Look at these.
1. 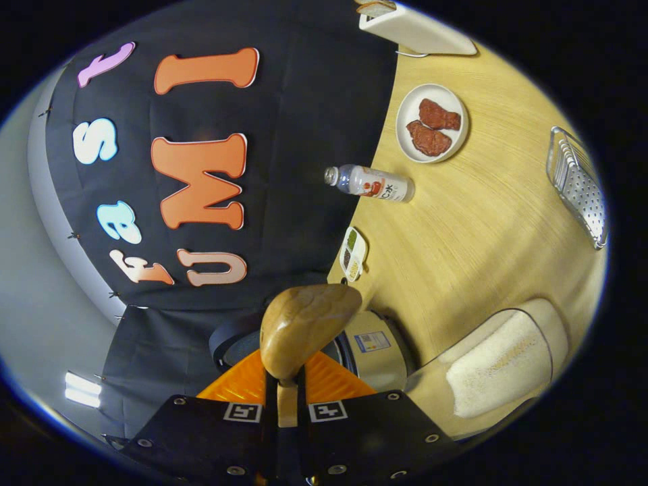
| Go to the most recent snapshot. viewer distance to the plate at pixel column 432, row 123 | 304 mm. |
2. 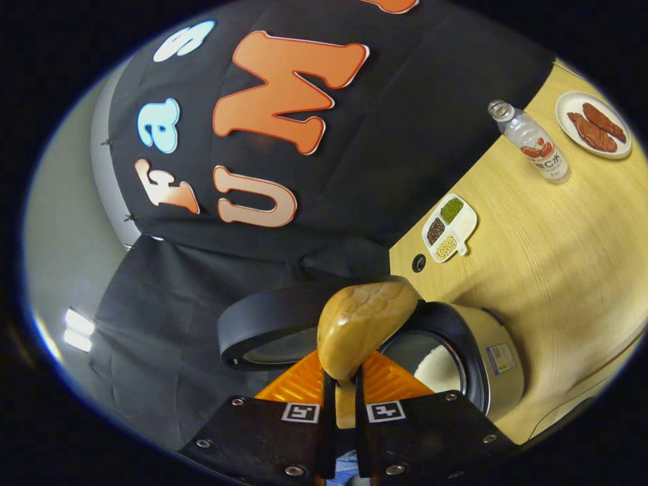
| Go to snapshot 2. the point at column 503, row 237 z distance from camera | 293 mm. |
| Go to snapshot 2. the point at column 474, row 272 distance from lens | 346 mm. |
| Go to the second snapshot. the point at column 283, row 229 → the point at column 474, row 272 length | 567 mm. |
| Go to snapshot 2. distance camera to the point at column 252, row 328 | 140 mm. |
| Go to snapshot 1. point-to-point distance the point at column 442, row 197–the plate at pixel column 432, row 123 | 157 mm. |
